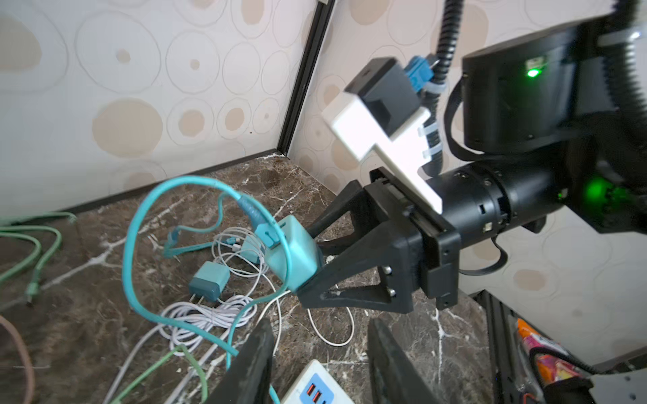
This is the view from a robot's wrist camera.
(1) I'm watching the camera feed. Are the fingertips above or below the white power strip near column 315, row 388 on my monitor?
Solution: above
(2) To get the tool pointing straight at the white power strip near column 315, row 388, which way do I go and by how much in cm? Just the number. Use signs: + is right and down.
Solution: [-0.7, 23.5]
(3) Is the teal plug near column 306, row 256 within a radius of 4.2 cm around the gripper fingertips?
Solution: no
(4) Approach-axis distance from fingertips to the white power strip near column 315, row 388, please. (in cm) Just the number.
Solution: 9.1
